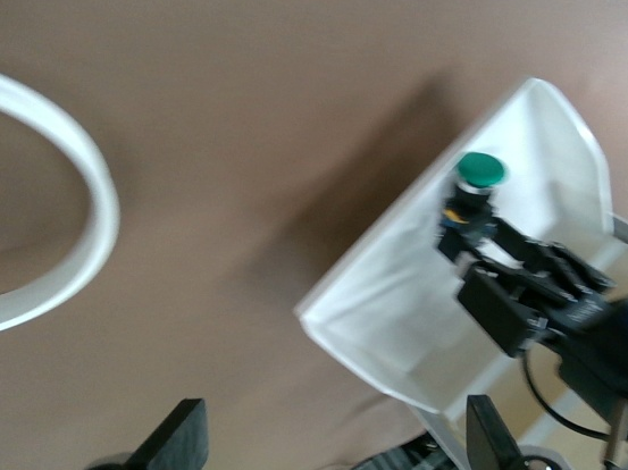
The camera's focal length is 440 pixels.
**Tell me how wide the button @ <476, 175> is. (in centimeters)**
approx. 3.7 centimeters

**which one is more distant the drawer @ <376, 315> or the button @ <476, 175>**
the drawer

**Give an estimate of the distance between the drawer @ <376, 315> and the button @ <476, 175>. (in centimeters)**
approx. 16.3 centimeters

